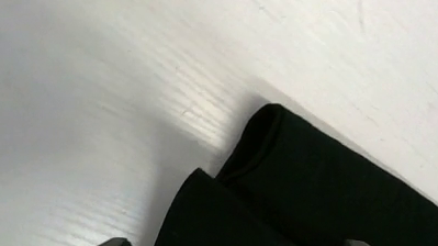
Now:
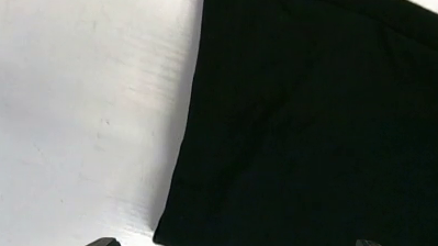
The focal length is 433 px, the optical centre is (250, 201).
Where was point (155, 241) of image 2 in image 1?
out of view
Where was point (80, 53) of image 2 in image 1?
out of view
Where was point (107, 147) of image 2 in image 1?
out of view
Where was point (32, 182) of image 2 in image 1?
out of view
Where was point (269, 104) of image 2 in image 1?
out of view
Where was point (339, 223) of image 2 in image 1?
out of view
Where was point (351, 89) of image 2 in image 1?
out of view
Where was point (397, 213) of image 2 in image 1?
out of view
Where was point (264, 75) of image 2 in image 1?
out of view
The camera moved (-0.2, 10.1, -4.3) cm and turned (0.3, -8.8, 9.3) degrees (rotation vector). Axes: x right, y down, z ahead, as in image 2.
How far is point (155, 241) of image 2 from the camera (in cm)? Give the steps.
Match in image 1: out of view, so can't triangulate
Depth ≈ 26.4 cm
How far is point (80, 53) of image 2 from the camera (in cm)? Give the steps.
Match in image 1: out of view, so can't triangulate
Depth ≈ 23.2 cm
